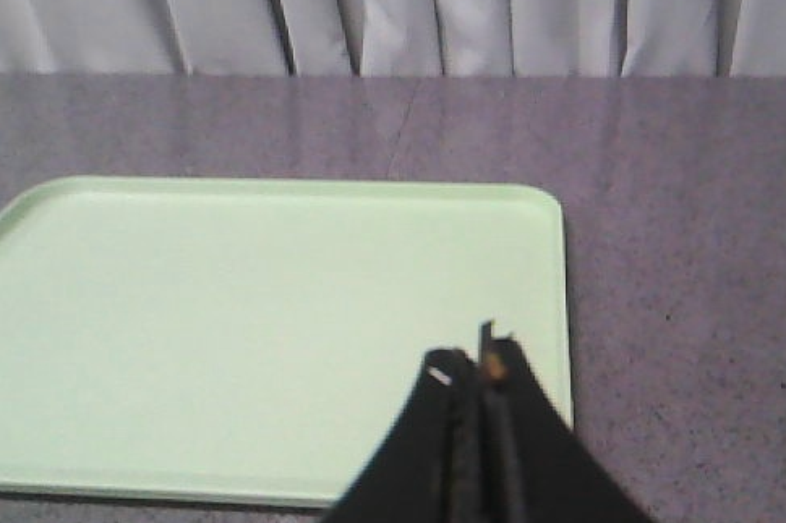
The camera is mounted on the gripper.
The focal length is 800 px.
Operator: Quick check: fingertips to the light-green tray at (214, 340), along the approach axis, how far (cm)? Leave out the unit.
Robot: 27.7
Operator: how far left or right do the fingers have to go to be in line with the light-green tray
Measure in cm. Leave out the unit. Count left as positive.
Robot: +13.7
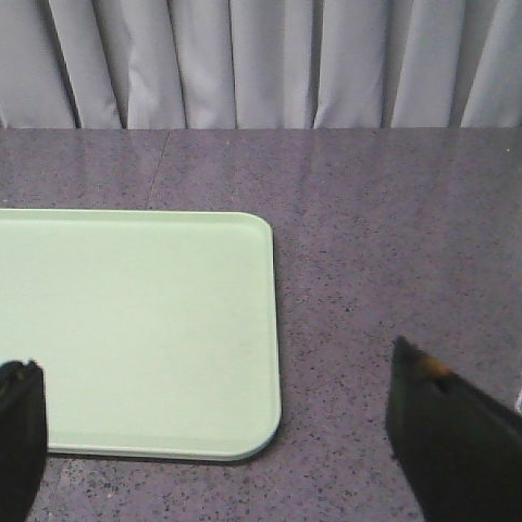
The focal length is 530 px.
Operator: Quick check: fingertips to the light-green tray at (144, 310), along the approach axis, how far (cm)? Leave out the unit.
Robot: 28.0
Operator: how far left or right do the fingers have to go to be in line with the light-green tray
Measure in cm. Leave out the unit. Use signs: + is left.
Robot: +5.1
